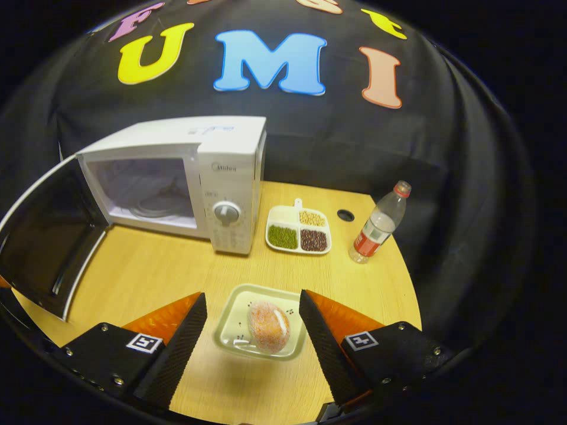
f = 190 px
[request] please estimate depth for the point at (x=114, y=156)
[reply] 0.222 metres
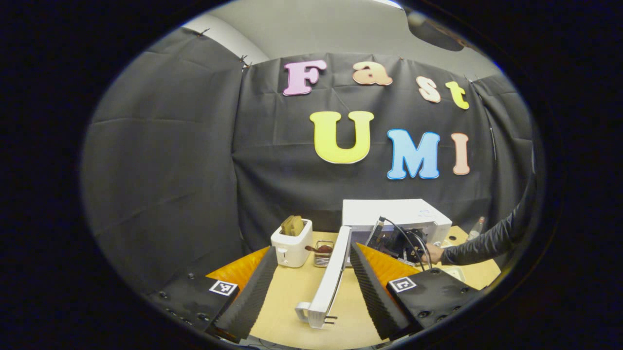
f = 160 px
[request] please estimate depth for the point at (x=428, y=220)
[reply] 0.429 metres
